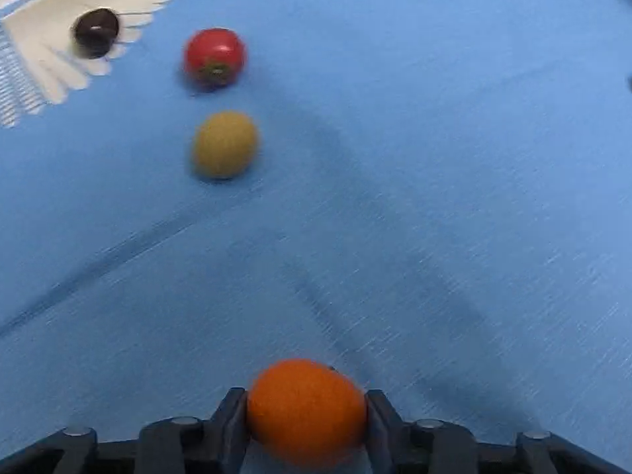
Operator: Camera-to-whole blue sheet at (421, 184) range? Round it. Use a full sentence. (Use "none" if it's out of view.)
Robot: The camera sees the whole blue sheet at (421, 184) at a depth of 20 centimeters.
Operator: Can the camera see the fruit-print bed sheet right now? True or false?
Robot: false
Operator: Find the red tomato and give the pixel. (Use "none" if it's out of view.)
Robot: (214, 57)
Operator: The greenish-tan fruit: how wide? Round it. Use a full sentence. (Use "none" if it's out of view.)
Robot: The greenish-tan fruit is approximately 3 centimeters in width.
